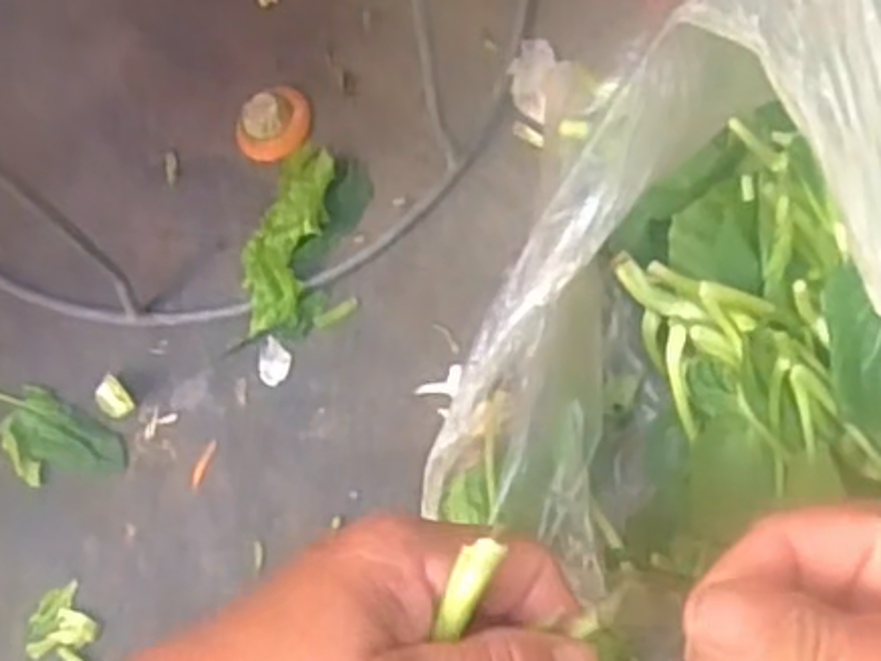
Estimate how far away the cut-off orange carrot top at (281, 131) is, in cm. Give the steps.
Opposite edges: (235, 127), (311, 127)
Actual size ~ 3.7 cm
Size in pixels = 311 - 235 = 76 px
Focal length ~ 1140 px
Distance = focal length * actual size / size in pixels = 1140 * 3.7 / 76 = 55.5 cm
